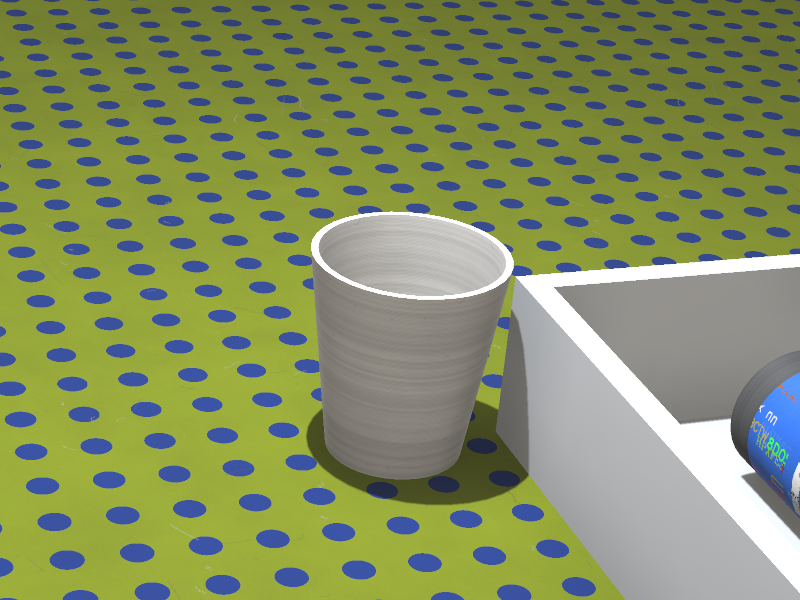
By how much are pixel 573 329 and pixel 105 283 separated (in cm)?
26.9

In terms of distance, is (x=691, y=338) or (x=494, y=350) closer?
(x=691, y=338)

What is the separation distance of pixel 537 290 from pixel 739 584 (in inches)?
7.47

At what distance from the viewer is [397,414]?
850 millimetres

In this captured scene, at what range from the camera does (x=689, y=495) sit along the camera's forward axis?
2.461 feet

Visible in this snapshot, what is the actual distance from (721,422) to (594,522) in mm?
130

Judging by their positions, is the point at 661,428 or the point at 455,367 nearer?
the point at 661,428

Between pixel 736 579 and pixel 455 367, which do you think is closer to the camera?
pixel 736 579

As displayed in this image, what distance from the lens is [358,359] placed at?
0.842 meters

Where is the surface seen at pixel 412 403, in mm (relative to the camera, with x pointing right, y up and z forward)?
(5, -42, 848)

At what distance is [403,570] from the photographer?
80.9cm

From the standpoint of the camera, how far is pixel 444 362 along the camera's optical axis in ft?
2.755

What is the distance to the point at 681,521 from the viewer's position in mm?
757

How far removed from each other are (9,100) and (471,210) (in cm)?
28.2

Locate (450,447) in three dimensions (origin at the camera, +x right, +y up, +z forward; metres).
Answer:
(0.021, -0.061, 0.873)

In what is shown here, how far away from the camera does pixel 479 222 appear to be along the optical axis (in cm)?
111.2

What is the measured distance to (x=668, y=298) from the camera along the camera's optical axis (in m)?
0.898

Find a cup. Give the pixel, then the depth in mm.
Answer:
(402, 343), 831 mm
